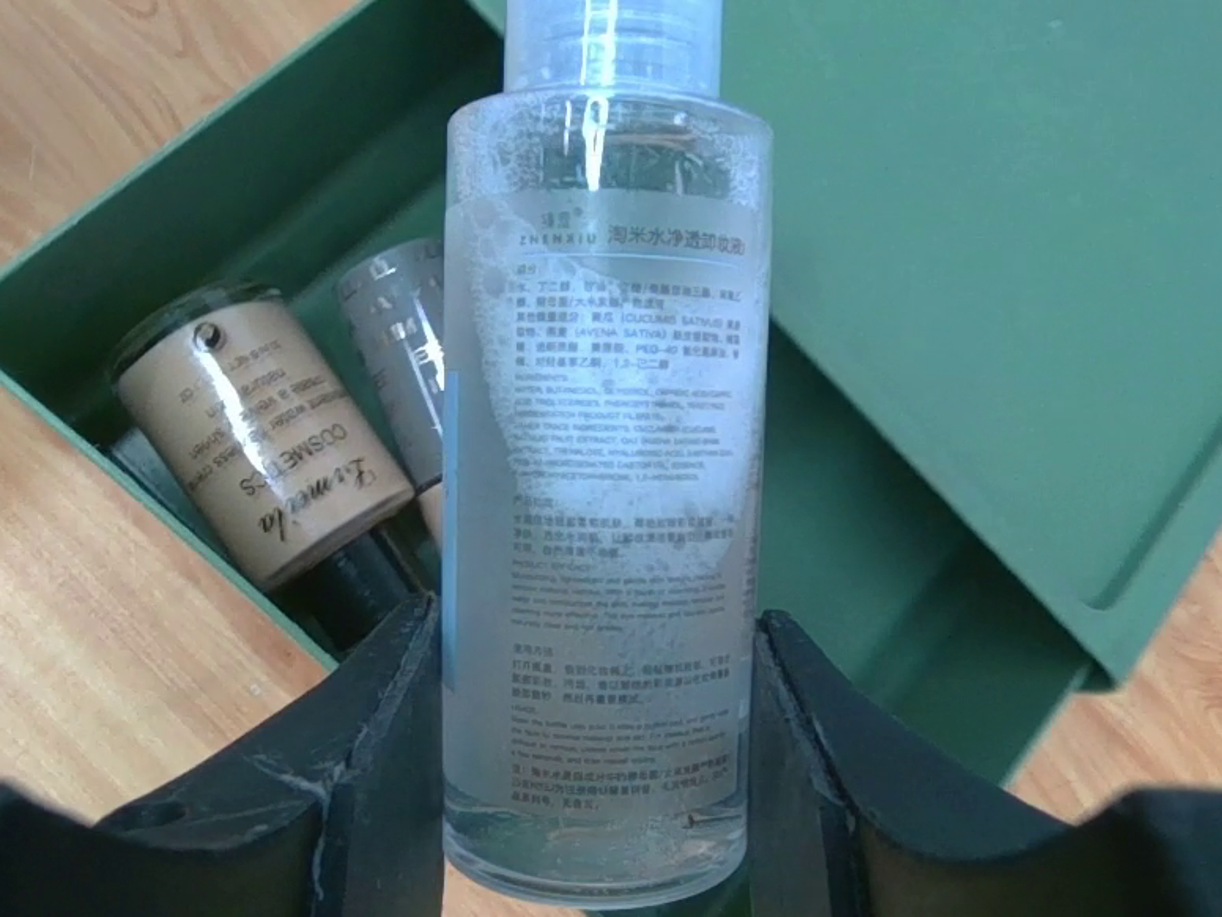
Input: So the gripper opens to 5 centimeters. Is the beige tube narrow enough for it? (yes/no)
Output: yes
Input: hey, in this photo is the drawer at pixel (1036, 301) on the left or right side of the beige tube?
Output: right
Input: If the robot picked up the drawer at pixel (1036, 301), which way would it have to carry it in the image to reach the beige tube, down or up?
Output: down
